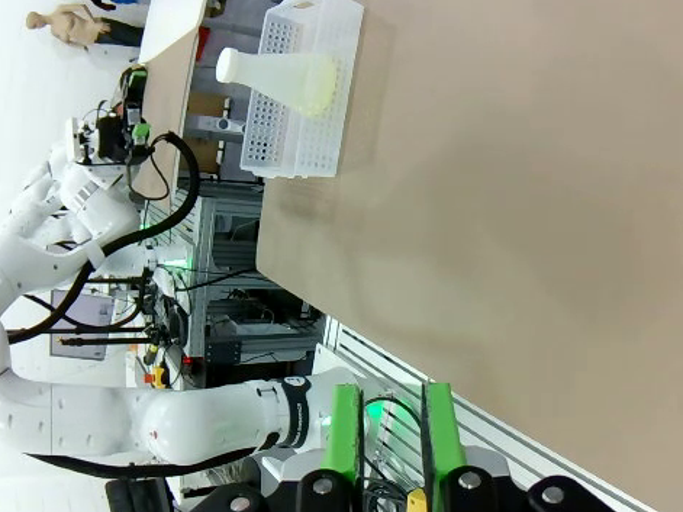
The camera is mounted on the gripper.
Q: whats closer to the camera the spot at pixel (292, 129) or the basket at (328, 119)
A: The basket at (328, 119)
Q: Which one is closer to the lens, the flask at (283, 74) or the spot at pixel (611, 237), in this image?
A: The spot at pixel (611, 237)
Q: Which is closer to the camera if you compare the spot at pixel (386, 102) and the spot at pixel (210, 328)?
A: The spot at pixel (386, 102)
Q: Guess how far the spot at pixel (622, 32) is from the lens. Give it in centimetres.
A: 39.0 centimeters
Q: I wonder if the spot at pixel (110, 31) is further away from the camera than the spot at pixel (670, 269).
A: Yes
